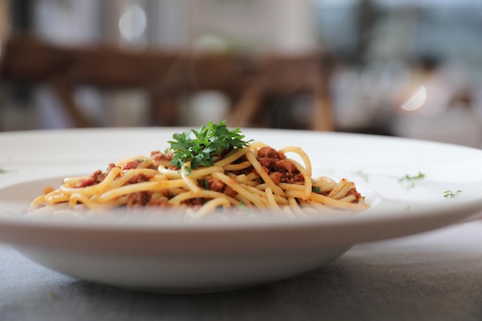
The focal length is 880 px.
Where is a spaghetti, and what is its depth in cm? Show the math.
Pixel: (206, 185)
Endpoints: (31, 204), (354, 185)
Size in pixels = √((354 − 31)² + (204 − 185)²) = 324 px
Physical size ≈ 14.6 cm
Depth = focal length × physical size / size in pixels = 880 × 14.6 / 324 = 39.7 cm
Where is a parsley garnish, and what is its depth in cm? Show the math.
Pixel: (204, 145)
Endpoints: (172, 155), (243, 135)
Size in pixels = √((243 − 172)² + (155 − 135)²) = 74 px
Physical size ≈ 3.4 cm
Depth = focal length × physical size / size in pixels = 880 × 3.4 / 74 = 40.4 cm
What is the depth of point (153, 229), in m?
0.278
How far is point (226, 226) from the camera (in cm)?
28.2
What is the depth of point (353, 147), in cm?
51.9
